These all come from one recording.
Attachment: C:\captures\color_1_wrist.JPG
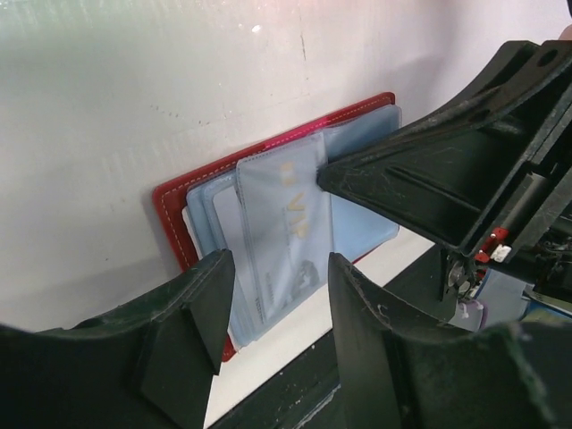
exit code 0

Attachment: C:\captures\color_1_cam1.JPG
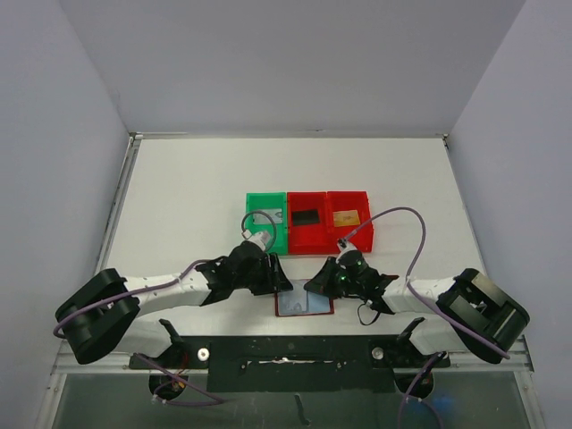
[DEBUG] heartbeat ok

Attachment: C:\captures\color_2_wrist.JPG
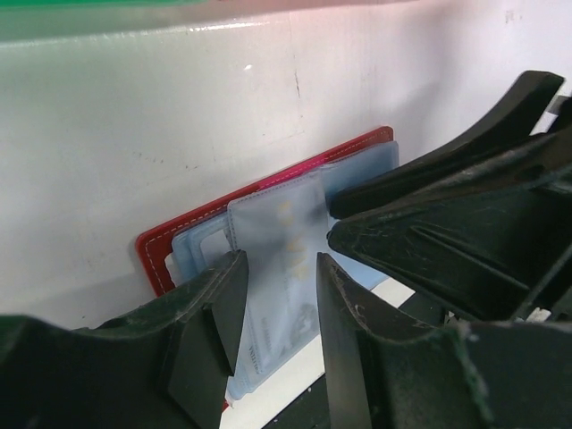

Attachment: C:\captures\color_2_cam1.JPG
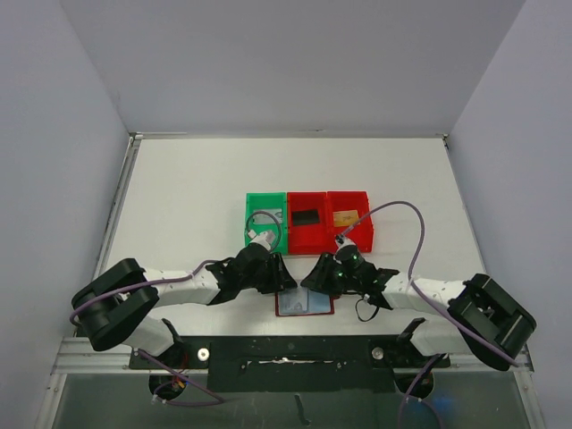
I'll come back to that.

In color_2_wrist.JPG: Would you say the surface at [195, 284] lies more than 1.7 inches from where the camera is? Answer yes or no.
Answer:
Yes
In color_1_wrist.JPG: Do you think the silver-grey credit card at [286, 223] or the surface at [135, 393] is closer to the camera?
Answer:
The surface at [135, 393]
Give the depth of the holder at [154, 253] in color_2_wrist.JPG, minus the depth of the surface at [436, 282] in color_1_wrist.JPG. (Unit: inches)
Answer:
-9.1 inches
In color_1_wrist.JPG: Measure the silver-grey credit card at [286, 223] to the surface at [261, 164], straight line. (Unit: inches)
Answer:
Around 1.5 inches
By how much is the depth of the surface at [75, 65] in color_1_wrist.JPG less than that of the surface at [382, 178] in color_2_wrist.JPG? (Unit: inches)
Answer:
2.7 inches
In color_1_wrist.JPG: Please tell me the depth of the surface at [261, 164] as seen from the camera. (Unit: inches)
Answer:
Around 6.4 inches
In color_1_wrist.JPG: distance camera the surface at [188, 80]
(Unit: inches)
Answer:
Around 5.4 inches
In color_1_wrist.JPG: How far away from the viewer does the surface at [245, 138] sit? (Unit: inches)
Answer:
Around 6.4 inches
